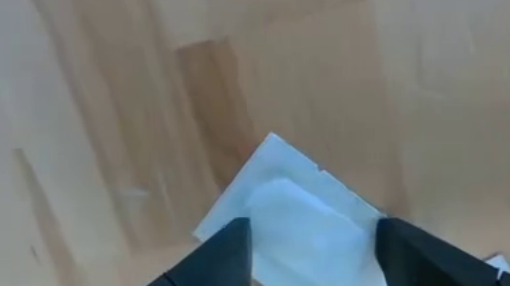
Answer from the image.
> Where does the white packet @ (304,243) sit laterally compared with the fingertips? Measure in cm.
left by 0.7 centimetres
